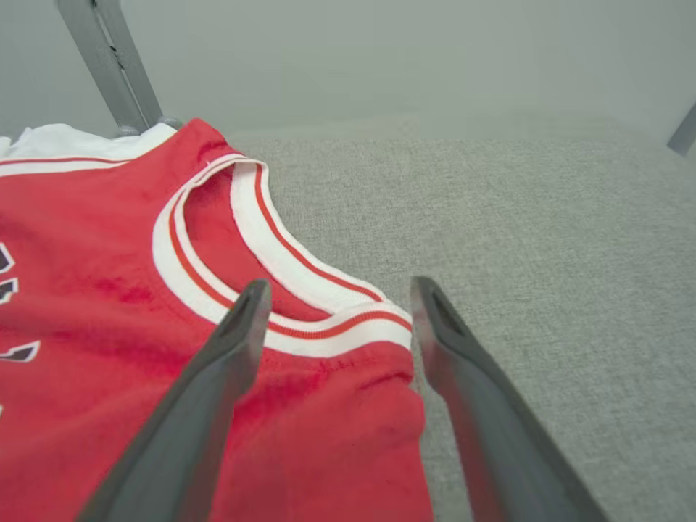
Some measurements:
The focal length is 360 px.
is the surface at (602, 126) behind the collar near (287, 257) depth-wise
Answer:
yes
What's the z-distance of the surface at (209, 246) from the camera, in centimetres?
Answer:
In this image, the depth of the surface at (209, 246) is roughly 16.8 centimetres.
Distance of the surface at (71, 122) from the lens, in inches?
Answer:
The z-distance from the camera to the surface at (71, 122) is 20.4 inches.
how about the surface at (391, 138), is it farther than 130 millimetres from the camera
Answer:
yes
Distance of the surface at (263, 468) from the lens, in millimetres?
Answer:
The distance from the camera to the surface at (263, 468) is 98 millimetres.
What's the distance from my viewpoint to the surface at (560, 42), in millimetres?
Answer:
The distance from the camera to the surface at (560, 42) is 562 millimetres.
